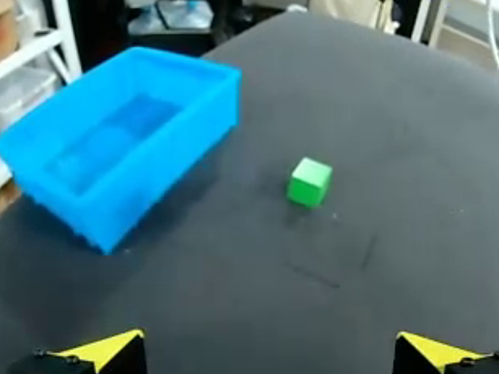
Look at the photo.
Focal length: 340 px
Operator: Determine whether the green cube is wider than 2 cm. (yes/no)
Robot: yes
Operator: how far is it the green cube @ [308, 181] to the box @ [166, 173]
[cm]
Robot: 13.0 cm
